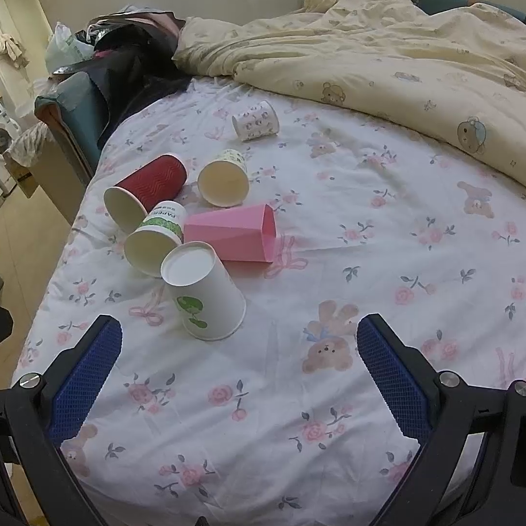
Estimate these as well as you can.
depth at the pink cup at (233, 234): 12 in.
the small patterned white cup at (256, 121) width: 3 in.
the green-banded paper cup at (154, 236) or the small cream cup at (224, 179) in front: The green-banded paper cup.
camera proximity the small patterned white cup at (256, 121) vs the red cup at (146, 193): The red cup.
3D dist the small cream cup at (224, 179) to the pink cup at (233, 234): 5 in.
